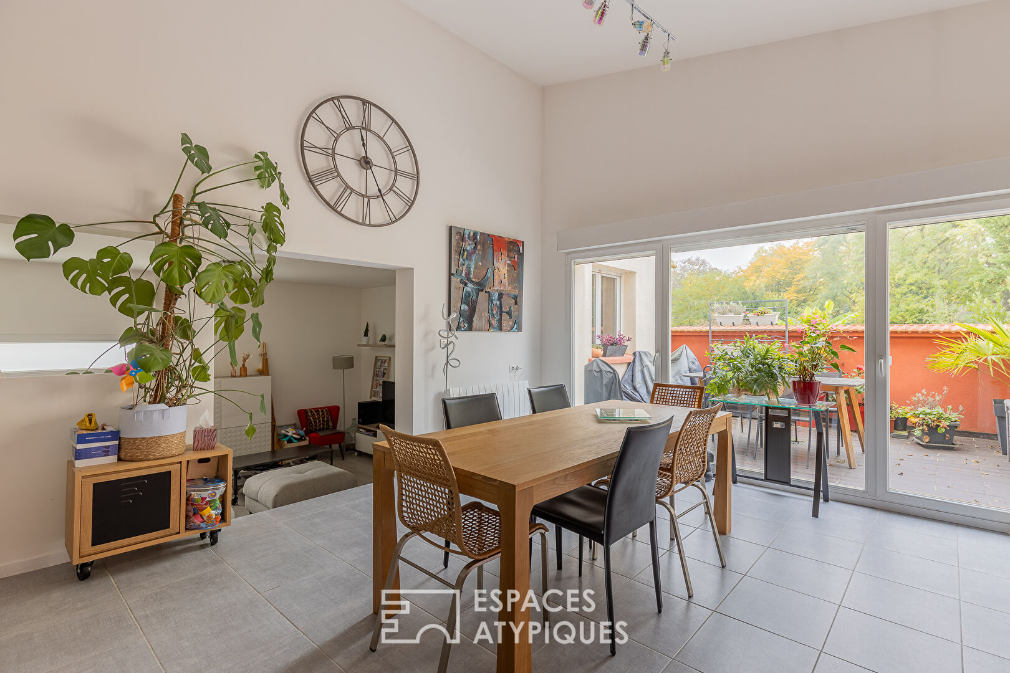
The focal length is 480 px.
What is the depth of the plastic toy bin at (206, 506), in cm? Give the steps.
Edges: (205, 477), (205, 529)
Actual size ≈ 29.4 cm
Size in pixels = 529 - 477 = 52 px
Depth = focal length · actual size / size in pixels = 480 · 29.4 / 52 = 271.4 cm
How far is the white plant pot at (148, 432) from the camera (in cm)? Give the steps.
Edges: (118, 424), (186, 424)
Actual size ≈ 36.0 cm
Size in pixels = 186 - 118 = 68 px
Depth = focal length · actual size / size in pixels = 480 · 36.0 / 68 = 254.1 cm
